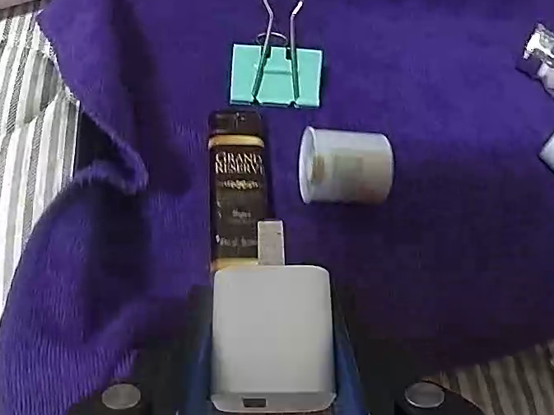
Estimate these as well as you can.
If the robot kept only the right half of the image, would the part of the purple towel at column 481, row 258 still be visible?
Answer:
Yes.
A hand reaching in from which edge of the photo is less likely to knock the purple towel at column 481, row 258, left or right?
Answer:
Left.
